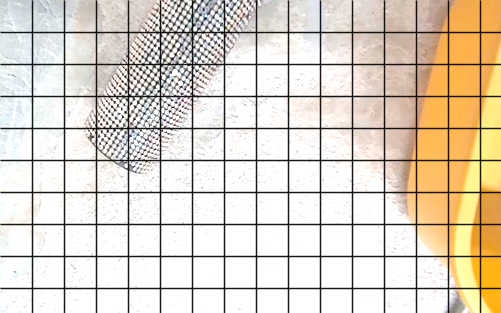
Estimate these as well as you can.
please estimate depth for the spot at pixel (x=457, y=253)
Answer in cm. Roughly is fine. 16 cm
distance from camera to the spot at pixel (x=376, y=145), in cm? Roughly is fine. 21 cm
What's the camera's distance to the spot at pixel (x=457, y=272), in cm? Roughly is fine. 16 cm
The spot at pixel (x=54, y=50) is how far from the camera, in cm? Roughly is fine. 19 cm
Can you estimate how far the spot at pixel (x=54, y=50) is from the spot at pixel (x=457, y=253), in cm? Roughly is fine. 19 cm
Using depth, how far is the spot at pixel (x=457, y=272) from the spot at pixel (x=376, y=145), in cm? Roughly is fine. 7 cm
